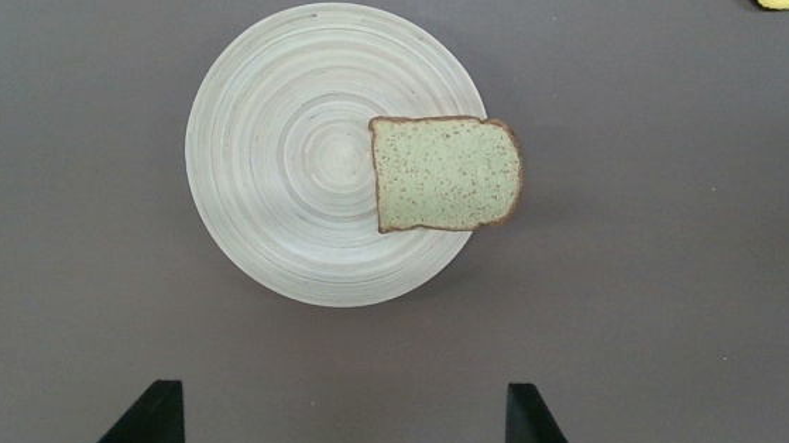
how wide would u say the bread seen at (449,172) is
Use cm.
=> 13.9 cm
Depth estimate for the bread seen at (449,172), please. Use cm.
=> 51.8 cm
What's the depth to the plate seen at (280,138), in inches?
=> 21.9 in
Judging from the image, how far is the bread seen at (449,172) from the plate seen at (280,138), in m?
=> 0.175 m
